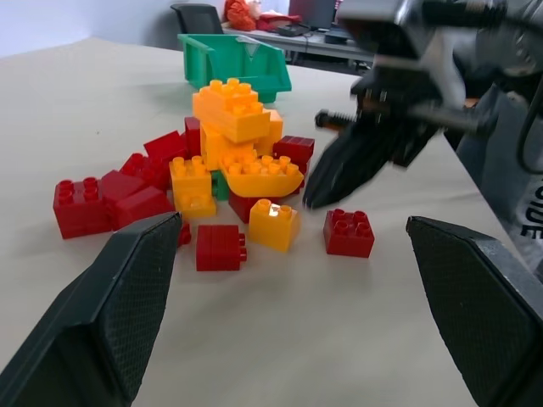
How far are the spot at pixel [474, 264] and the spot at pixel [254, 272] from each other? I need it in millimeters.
Roughly 144 millimeters
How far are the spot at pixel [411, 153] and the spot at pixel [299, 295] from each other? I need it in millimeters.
Roughly 120 millimeters
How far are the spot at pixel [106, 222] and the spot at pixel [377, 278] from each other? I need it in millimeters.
Roughly 175 millimeters
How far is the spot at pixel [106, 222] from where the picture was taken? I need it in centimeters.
Roughly 21.1 centimeters
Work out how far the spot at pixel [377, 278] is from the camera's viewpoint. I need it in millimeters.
Roughly 209 millimeters
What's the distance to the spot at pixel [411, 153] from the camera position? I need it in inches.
Roughly 8.7 inches
